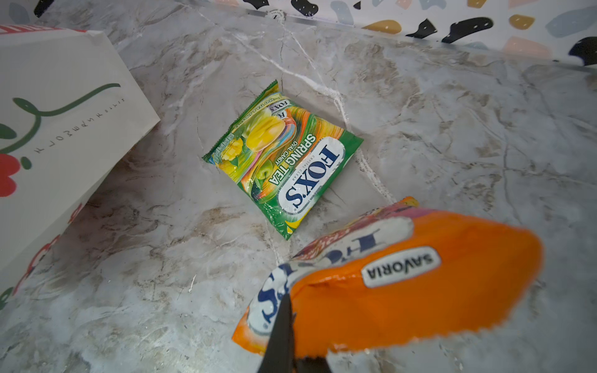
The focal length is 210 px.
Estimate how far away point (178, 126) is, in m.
0.315
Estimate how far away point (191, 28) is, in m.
0.380
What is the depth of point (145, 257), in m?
0.258
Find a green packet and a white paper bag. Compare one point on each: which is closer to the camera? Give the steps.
Green packet: at (283, 152), depth ≈ 24.1 cm
White paper bag: at (77, 113), depth ≈ 20.4 cm
Comparison: 20.4 < 24.1
Answer: white paper bag
